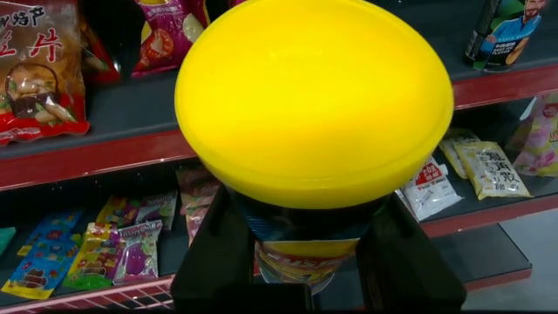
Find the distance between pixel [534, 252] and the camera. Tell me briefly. The camera sees pixel [534, 252] at a depth of 1119 mm.
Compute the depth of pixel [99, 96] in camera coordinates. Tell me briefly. From the lens, pixel [99, 96] is about 447 mm away.
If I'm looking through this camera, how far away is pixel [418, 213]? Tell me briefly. Pixel [418, 213] has a depth from the camera of 708 mm.
